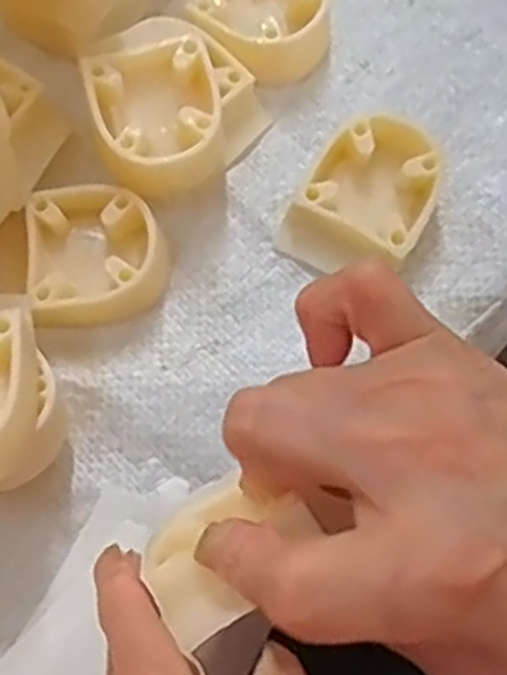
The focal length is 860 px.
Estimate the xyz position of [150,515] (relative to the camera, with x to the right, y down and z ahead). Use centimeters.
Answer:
(-3.4, 5.9, 28.5)

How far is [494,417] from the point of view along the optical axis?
20.4 centimetres

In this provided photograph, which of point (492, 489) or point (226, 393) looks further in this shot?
point (226, 393)

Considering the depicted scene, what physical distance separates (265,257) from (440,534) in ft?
0.525

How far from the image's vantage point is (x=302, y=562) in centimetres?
17.8

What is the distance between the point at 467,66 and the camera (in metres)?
0.350

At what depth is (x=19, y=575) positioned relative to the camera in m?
0.283

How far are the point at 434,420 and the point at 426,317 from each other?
0.120ft

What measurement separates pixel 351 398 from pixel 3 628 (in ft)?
0.487

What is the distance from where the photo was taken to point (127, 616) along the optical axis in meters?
0.201

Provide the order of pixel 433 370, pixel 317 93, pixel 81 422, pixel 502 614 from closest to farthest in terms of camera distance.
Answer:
pixel 502 614, pixel 433 370, pixel 81 422, pixel 317 93

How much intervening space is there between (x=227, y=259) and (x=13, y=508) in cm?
11.8

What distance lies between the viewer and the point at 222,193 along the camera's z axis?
32.8 cm

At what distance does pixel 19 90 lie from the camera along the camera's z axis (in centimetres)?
30.5

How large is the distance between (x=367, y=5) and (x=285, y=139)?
0.233 ft

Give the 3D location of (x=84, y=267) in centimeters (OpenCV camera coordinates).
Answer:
(-6.4, -2.6, 31.9)

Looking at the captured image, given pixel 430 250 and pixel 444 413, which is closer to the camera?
pixel 444 413

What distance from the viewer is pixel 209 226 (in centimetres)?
32.5

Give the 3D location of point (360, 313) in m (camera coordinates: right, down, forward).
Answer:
(0.026, -0.006, 0.219)

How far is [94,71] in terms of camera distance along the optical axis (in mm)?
300

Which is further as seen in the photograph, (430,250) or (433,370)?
(430,250)

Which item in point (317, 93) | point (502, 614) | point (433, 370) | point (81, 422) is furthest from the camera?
point (317, 93)

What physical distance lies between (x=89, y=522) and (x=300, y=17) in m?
0.209
